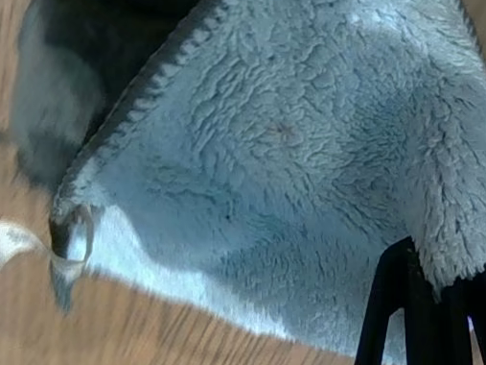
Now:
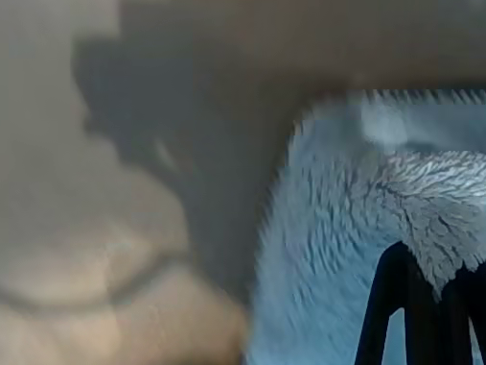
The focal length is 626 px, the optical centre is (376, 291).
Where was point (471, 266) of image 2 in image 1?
on the gripper
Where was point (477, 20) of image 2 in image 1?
out of view
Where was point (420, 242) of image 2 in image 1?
moved
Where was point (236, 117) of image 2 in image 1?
out of view
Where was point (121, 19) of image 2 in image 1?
out of view
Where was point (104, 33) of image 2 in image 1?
out of view
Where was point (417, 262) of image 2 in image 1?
on the gripper
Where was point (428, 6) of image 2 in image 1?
out of view
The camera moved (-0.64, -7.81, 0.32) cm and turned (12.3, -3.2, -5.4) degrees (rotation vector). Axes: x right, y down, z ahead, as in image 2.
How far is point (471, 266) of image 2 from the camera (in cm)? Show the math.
In image 1: it moves with the camera, so can't triangulate
Depth ~ 12.4 cm
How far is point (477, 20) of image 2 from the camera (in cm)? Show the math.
In image 1: out of view, so can't triangulate
Depth ~ 15.2 cm
